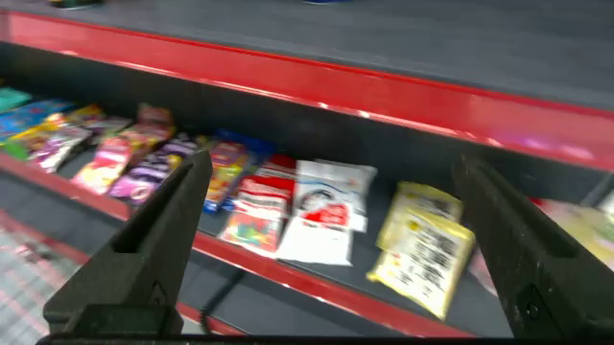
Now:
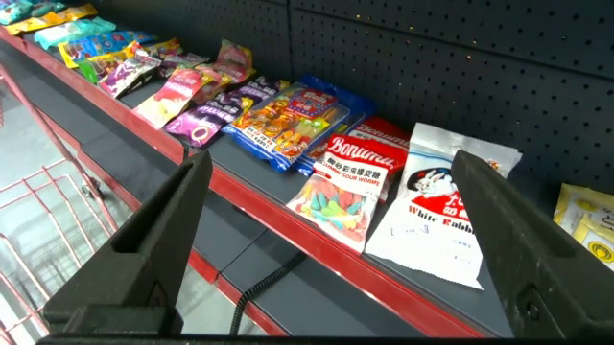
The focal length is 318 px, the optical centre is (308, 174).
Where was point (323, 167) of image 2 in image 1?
[241, 203]
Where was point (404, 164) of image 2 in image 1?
[294, 192]
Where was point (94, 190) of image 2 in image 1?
[33, 254]
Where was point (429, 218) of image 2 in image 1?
[314, 226]
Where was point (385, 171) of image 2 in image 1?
[282, 199]
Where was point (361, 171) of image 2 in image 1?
[266, 202]
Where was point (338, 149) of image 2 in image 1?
[249, 189]
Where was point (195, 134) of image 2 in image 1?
[136, 194]
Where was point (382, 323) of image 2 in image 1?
[315, 305]
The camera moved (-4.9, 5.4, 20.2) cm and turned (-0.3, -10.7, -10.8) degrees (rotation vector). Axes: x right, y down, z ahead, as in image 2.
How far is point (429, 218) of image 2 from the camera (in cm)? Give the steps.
In image 1: (314, 226)
Lens distortion: small
With the camera's turn undone = (314, 226) rotated by (0.3, 10.7, 10.8) degrees = (364, 231)
Parallax in x = 364 - 429 = -65 px
Pixels from centre = 364 - 308 = 56 px
Depth = (focal length × move right - pixels from centre × move ahead) / parallax = (318 × (-4.9) - 56 × 20.2) / (-65) = (-1558.2 - 1131.2) / (-65) = -2689.4 / (-65) = 41.4 cm
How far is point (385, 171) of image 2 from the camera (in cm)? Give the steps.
In image 1: (282, 199)
Lens distortion: small
With the camera's turn undone = (282, 199) rotated by (0.3, 10.7, 10.8) degrees = (337, 198)
Parallax in x = 337 - 385 = -48 px
Pixels from centre = 337 - 308 = 29 px
Depth = (focal length × move right - pixels from centre × move ahead) / parallax = (318 × (-4.9) - 29 × 20.2) / (-48) = (-1558.2 - 585.8) / (-48) = -2144 / (-48) = 44.7 cm
